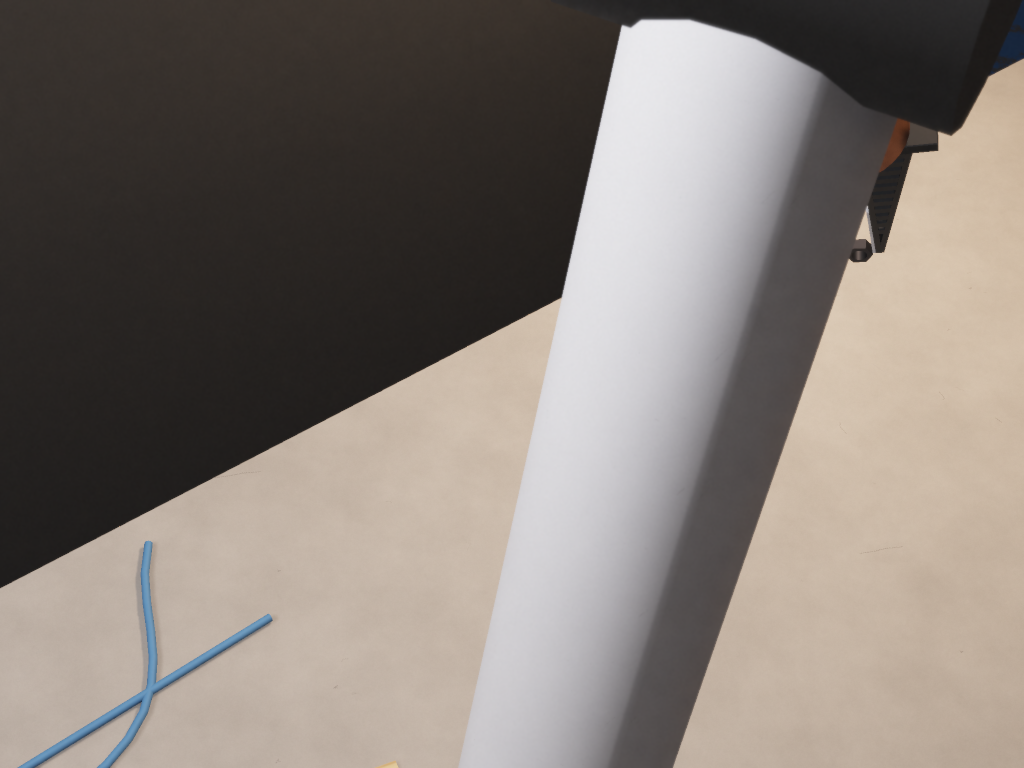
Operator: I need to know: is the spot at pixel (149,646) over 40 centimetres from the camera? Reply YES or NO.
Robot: YES
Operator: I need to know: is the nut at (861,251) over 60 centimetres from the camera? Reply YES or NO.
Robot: YES
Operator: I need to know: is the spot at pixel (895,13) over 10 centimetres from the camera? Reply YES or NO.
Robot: YES
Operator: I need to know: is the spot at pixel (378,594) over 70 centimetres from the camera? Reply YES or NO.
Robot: YES
